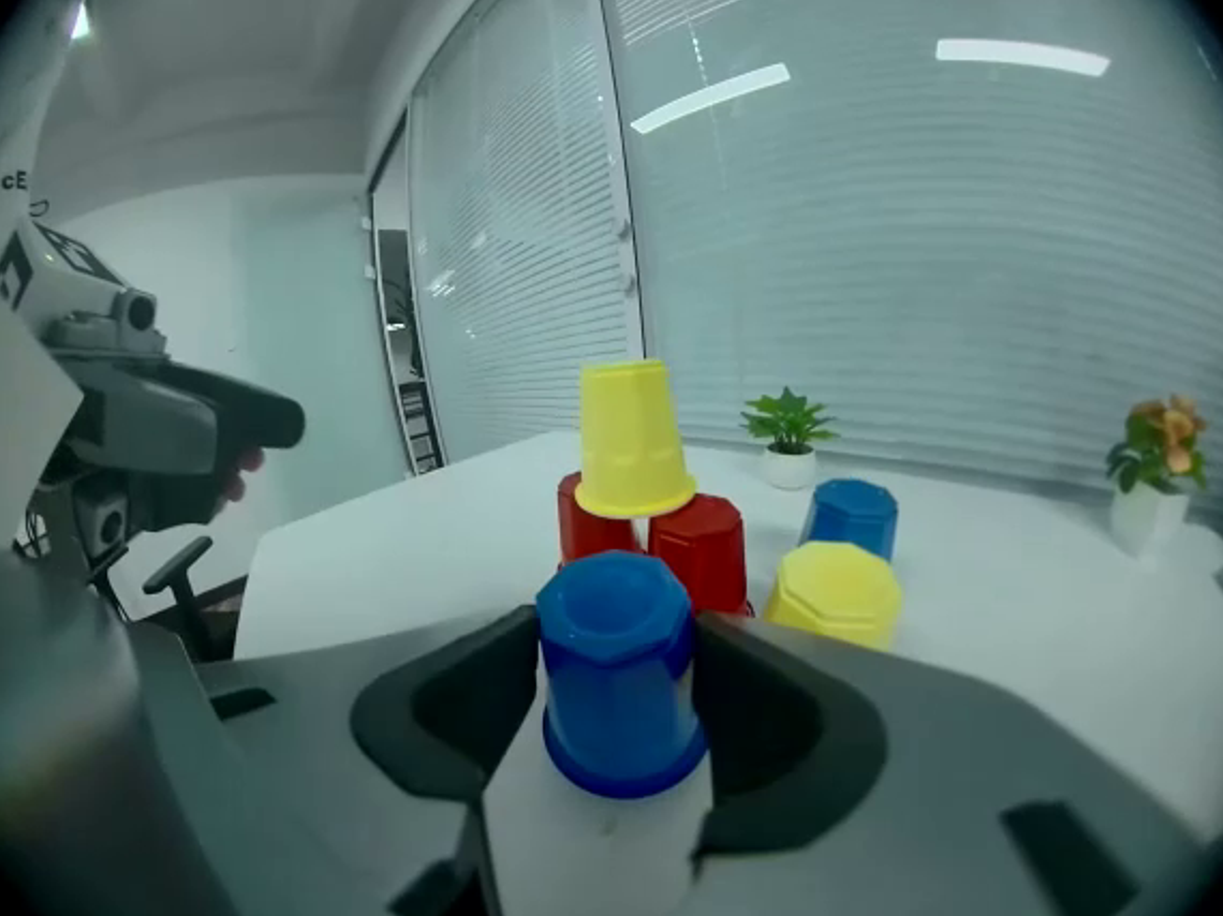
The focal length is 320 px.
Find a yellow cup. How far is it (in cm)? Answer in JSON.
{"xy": [631, 438], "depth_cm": 16.0}
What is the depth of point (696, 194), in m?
0.41
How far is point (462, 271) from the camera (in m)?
0.88
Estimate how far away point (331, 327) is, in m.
1.58
